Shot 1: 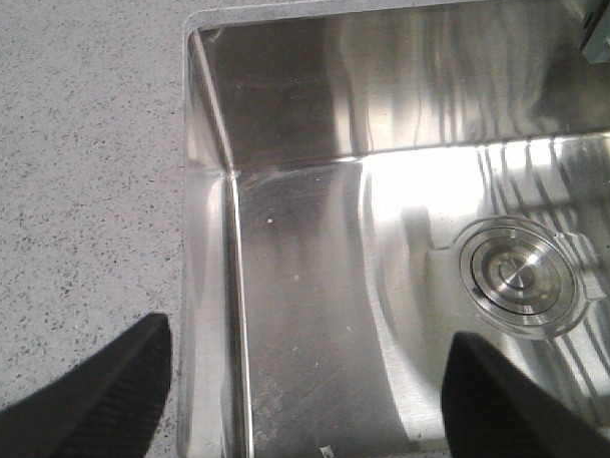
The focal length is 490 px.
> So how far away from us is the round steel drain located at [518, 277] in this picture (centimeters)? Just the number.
51.7
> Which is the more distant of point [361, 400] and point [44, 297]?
point [361, 400]
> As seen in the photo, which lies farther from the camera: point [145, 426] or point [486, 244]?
point [486, 244]
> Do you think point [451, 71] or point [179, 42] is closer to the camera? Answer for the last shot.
point [179, 42]
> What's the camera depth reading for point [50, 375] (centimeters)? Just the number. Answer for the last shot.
24.8
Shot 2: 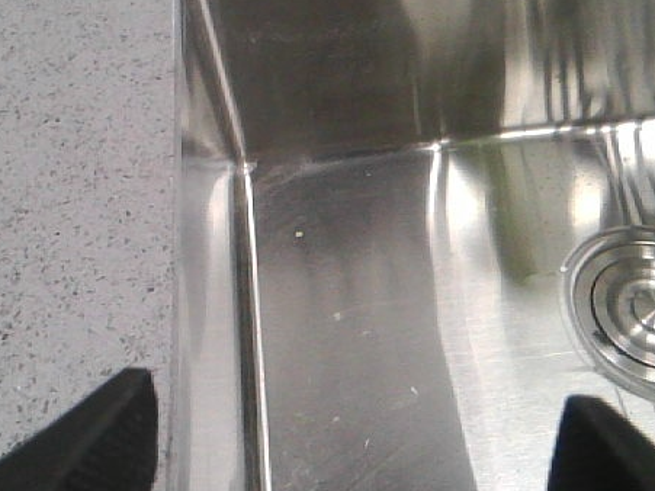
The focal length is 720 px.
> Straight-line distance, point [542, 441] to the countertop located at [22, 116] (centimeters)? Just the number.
36.2
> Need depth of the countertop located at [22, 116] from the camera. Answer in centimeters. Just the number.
33.0
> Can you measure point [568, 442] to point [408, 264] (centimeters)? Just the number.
41.9
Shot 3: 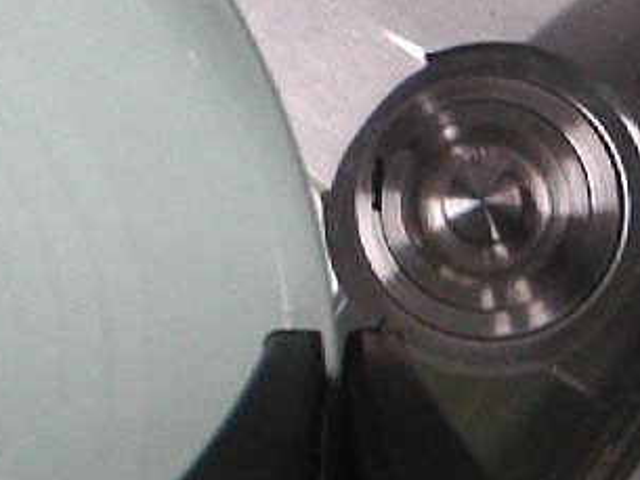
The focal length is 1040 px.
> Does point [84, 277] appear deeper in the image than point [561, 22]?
No
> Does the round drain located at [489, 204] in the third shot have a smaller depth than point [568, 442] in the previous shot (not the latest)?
No
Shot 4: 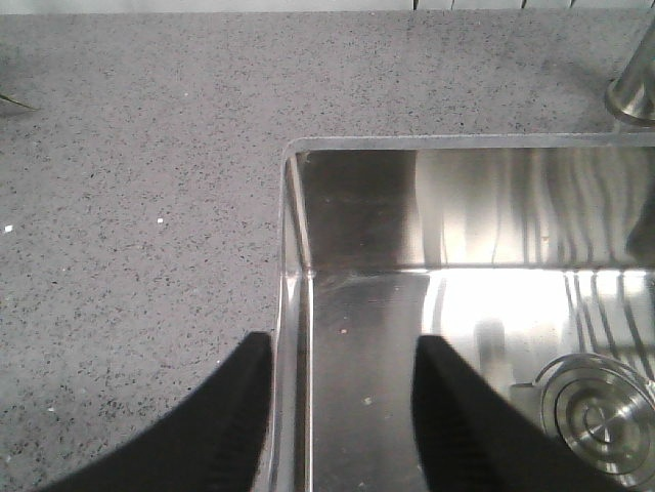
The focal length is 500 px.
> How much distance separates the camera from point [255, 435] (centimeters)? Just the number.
9.8
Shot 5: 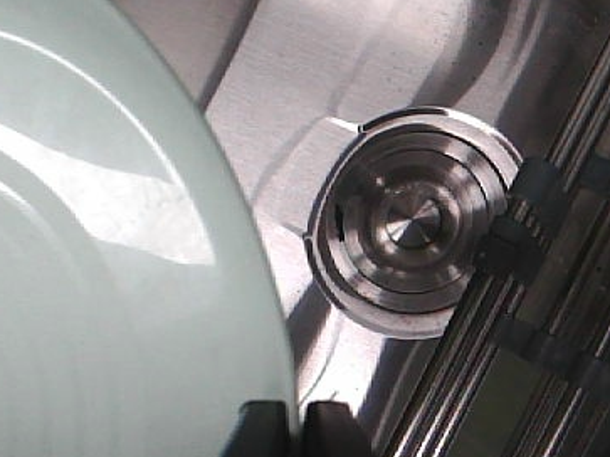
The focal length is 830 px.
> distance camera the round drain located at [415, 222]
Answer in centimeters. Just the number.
49.7
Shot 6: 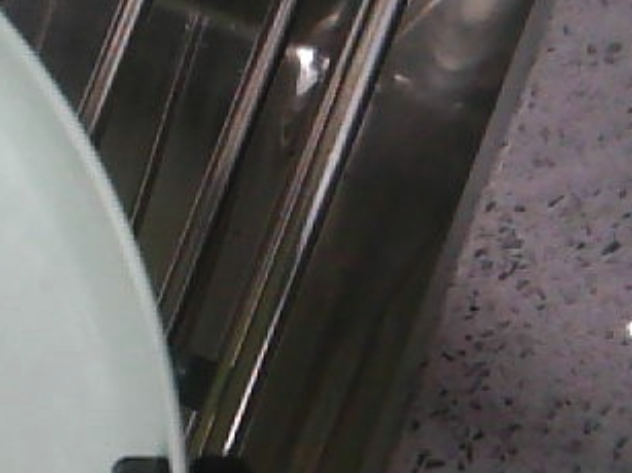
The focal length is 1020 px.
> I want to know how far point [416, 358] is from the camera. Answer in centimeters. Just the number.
18.7
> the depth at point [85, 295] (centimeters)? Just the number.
13.4
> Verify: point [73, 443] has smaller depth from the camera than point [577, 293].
Yes
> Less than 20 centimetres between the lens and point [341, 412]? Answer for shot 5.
Yes
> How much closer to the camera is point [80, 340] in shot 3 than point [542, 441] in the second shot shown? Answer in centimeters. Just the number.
31.9
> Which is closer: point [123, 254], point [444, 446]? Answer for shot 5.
point [123, 254]
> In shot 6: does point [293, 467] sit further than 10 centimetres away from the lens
Yes
